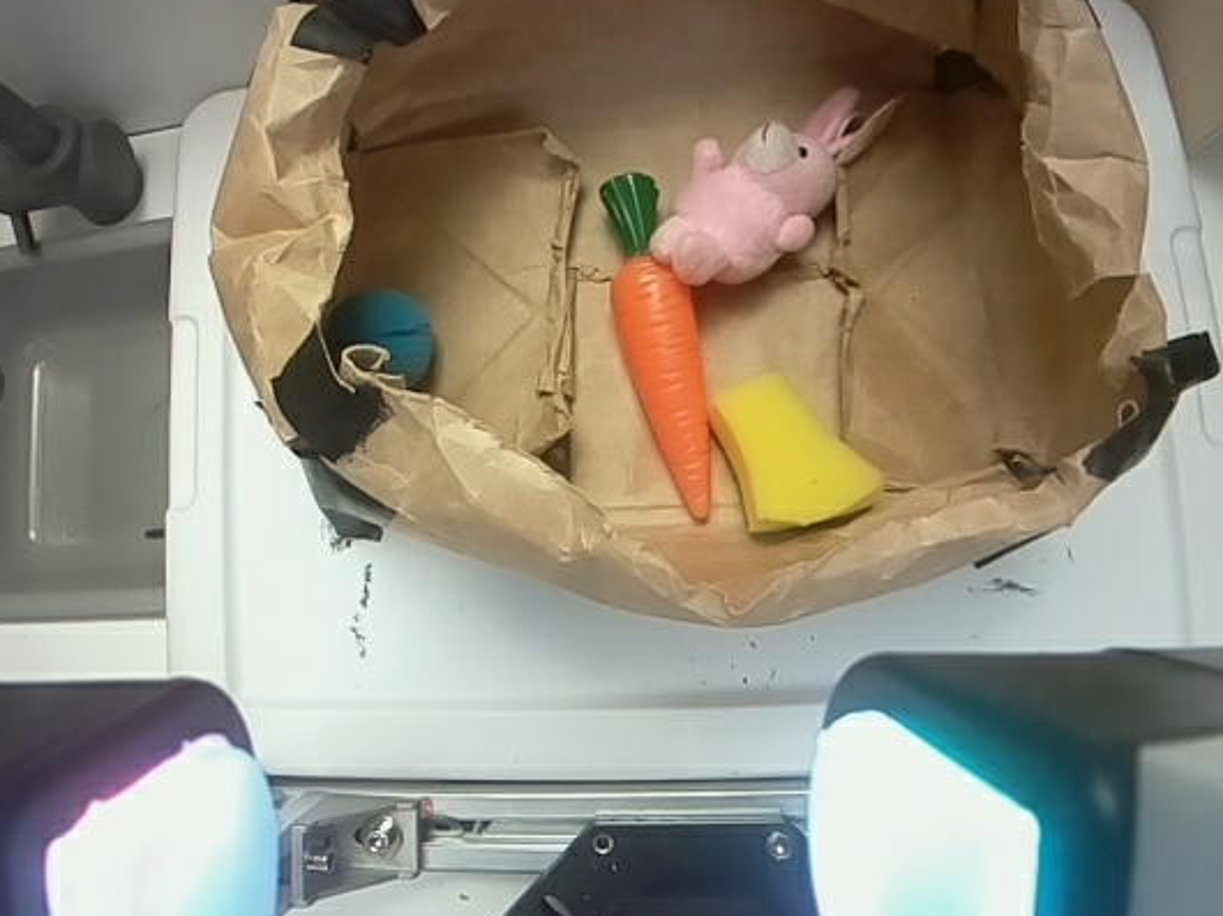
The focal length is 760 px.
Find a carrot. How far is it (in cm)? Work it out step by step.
Location: (661, 381)
Edge pixels: (630, 175), (692, 517)
Span in the image = √((692 - 630)² + (517 - 175)²) = 348 px
True span ≈ 12.7 cm
Distance from the camera = focal length × true span / span in the image = 760 × 12.7 / 348 = 27.7 cm
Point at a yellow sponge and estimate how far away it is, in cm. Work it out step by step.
Location: (797, 455)
Edge pixels: (768, 374), (823, 521)
Span in the image = √((823 - 768)² + (521 - 374)²) = 157 px
True span ≈ 5.3 cm
Distance from the camera = focal length × true span / span in the image = 760 × 5.3 / 157 = 25.7 cm
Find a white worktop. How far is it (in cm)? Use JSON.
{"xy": [494, 658], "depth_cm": 28.4}
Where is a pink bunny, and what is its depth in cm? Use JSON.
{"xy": [762, 192], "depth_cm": 26.2}
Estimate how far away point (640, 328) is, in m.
0.27
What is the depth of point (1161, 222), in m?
0.26
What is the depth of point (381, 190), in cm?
31.2
